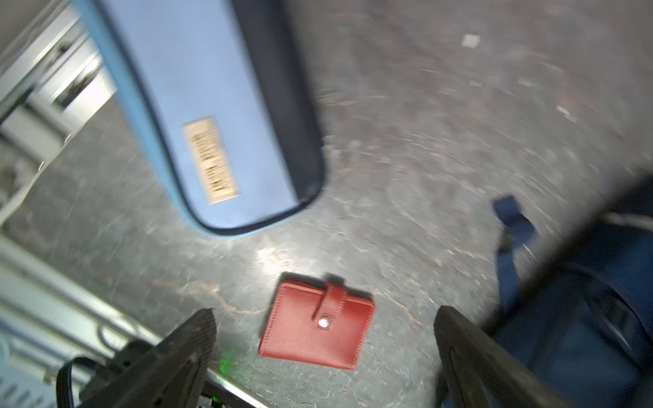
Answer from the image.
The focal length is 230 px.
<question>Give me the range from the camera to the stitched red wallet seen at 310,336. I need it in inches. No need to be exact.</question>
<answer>9 inches or so.</answer>
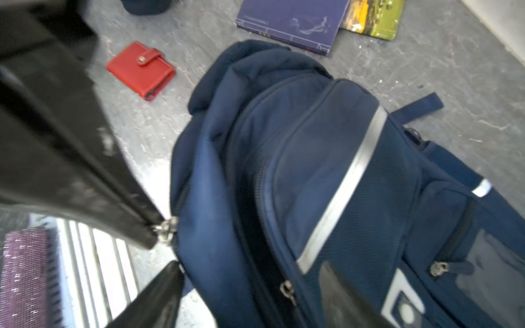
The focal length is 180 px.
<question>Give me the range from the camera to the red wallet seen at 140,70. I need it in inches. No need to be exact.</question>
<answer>13 inches or so.</answer>
